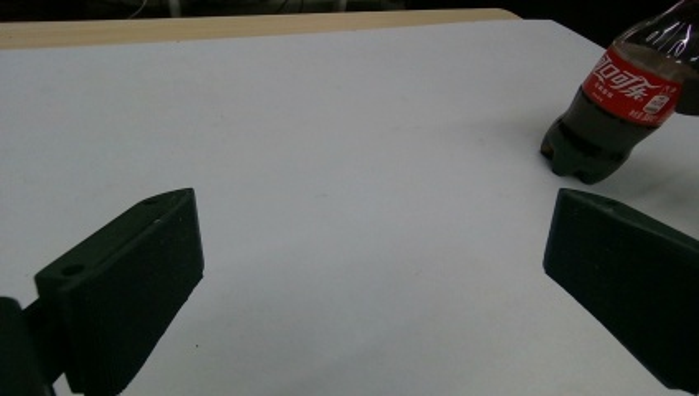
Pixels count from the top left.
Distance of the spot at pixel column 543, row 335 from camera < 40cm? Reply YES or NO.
YES
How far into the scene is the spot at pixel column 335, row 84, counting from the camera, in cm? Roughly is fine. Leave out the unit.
33
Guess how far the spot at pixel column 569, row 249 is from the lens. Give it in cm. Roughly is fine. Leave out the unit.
9
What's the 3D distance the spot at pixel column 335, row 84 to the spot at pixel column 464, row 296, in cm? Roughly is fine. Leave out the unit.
22
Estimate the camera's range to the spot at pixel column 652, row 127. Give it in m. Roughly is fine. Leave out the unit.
0.26
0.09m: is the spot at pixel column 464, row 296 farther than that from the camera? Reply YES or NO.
YES
